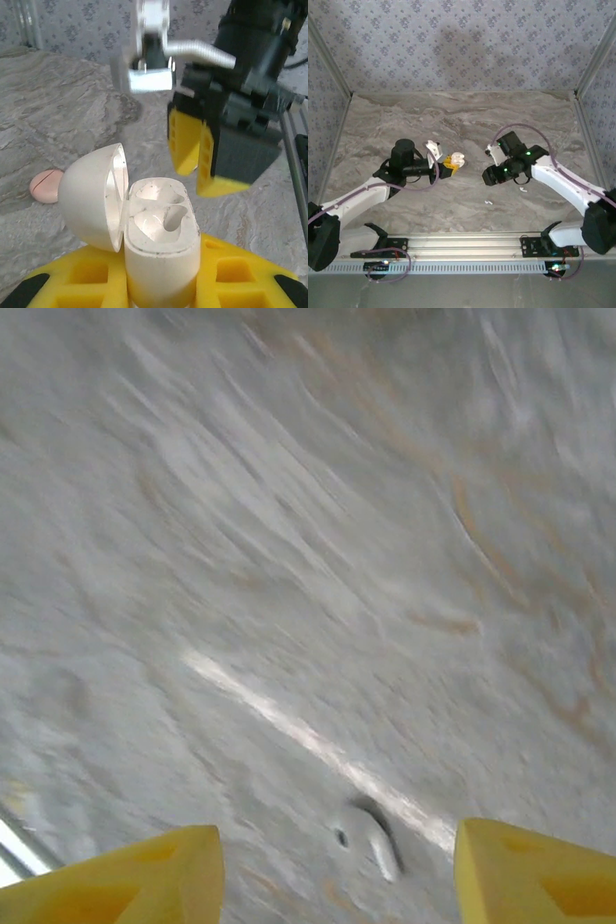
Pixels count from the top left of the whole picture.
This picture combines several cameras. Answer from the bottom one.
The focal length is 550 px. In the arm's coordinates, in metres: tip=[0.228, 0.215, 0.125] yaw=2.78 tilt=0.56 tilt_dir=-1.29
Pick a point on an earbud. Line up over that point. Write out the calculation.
Earbud: pixel (376, 845)
Spot straight below the gripper: (444, 736)
Error right in the image ≈ -0.026 m
Error up in the image ≈ -0.043 m
Image right, in the arm's axes = (cos(yaw), sin(yaw)) = (cos(2.78), sin(2.78)) = (-0.935, 0.354)
Image up, in the arm's axes = (-sin(yaw), cos(yaw)) = (-0.354, -0.935)
Move = error right · image right + error up · image up = -0.026 · (-0.935, 0.354) + (-0.043) · (-0.354, -0.935) = (0.040, 0.031) m
Goal = tip + move = (0.228, 0.215) + (0.040, 0.031) = (0.268, 0.246) m
Distance to move = √(0.040² + 0.031²) = 0.051 m
Lined up before moving (within 0.02 m)? 0.051 ≥ 0.02, so no
